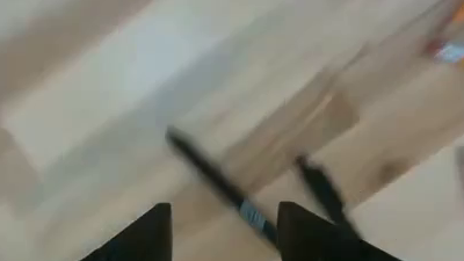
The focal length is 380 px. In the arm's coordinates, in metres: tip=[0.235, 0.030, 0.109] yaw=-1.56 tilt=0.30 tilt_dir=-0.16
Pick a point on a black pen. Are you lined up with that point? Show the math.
Black pen: at (222, 188)
Where the gripper would land: (202, 175)
Offset right in the picture ≈ 0.012 m
Offset up in the picture ≈ -0.008 m
Picture right, in the arm's axes = (cos(yaw), sin(yaw)) = (cos(-1.56), sin(-1.56)) = (0.011, -1.000)
Picture up, in the arm's axes = (-sin(yaw), cos(yaw)) = (1.000, 0.011)
Move = offset right × picture right + offset up × picture up = 0.012 × (0.011, -1.000) + (-0.008) × (1.000, 0.011) = (-0.008, -0.012) m
Target = tip + move = (0.235, 0.030) + (-0.008, -0.012) = (0.227, 0.018) m
Length of the move = √((-0.008)² + (-0.012)²) = 0.014 m
Lined up (within 0.02 m)? 0.014 < 0.02, so yes
